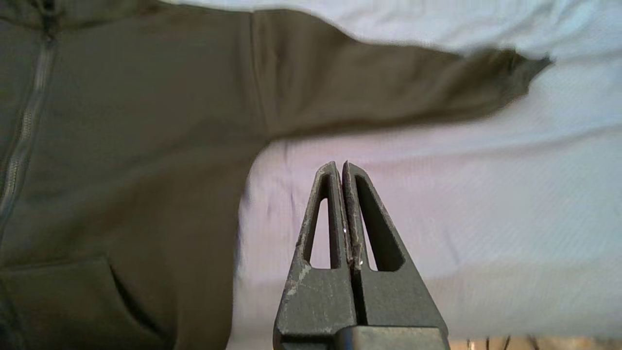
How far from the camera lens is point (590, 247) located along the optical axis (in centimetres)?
34.1

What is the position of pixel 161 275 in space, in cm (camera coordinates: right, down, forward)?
(-15.3, 10.0, 31.0)

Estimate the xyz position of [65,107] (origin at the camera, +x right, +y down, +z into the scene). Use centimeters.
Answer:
(-29.1, -8.1, 35.8)

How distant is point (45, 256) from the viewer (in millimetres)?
300

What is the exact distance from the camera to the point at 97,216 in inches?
12.20

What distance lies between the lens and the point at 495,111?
401 millimetres

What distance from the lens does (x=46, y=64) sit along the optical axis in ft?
1.233

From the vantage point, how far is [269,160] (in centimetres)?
36.7

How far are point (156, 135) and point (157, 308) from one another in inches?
7.35

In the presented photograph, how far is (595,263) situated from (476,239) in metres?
0.126

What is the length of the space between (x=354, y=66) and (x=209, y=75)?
0.188 meters

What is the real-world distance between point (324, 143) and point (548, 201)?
273mm

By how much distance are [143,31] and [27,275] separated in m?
0.313

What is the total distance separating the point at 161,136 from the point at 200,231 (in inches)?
4.78

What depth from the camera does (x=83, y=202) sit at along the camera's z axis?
310mm

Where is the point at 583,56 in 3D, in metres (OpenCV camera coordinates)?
(0.387, -0.171, 0.437)

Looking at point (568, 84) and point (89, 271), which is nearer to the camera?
point (89, 271)

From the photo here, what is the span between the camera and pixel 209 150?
1.136 ft

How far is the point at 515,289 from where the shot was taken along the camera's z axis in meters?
0.341
